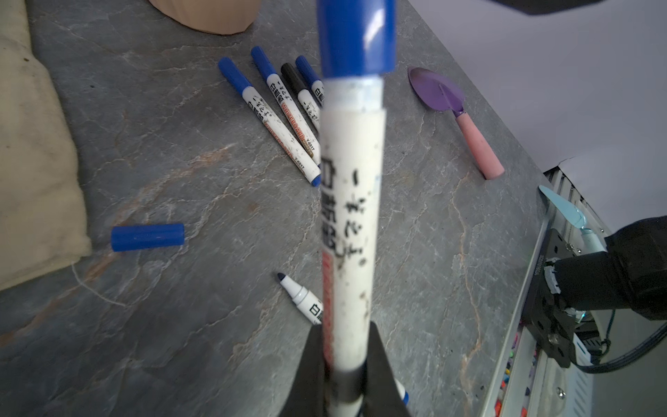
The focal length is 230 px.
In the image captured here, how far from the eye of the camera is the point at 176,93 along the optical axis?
0.629ft

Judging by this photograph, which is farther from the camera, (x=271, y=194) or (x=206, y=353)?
(x=271, y=194)

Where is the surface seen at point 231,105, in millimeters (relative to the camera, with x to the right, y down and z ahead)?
(-95, -84, 211)

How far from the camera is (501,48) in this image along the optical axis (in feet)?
1.536

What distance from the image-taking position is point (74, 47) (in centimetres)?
17.1

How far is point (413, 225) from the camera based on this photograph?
0.253 meters

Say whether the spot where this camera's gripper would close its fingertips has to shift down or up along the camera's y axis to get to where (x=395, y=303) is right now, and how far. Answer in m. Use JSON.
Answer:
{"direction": "down", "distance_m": 0.030}

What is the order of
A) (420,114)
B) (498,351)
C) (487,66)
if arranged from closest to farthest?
(498,351) < (420,114) < (487,66)

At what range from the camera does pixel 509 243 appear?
32.1 centimetres

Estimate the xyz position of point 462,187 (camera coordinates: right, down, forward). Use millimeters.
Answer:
(170, -23, 321)

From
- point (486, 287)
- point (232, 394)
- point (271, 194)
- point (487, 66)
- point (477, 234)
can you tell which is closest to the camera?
point (232, 394)

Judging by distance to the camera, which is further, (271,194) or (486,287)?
(486,287)

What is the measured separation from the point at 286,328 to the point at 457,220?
23.2cm

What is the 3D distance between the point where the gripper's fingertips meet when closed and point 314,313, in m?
0.072

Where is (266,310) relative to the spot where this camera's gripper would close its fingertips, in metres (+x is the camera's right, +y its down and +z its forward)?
(-0.048, 0.017, 0.067)

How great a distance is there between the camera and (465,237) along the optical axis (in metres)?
0.284

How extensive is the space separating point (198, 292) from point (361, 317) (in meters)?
0.133

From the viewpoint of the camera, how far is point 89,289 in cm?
12.7

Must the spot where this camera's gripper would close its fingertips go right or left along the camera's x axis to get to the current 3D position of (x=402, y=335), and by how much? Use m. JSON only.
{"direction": "right", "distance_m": 0.055}

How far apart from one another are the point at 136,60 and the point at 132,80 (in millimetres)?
20

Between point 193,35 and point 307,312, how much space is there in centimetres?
25.4

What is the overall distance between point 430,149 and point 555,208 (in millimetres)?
301

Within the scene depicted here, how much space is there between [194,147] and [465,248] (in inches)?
11.49

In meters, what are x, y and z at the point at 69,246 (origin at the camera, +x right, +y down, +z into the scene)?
(-0.140, 0.020, 0.122)

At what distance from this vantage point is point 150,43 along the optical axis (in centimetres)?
19.9

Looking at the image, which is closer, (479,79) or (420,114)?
(420,114)

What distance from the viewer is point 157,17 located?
211 millimetres
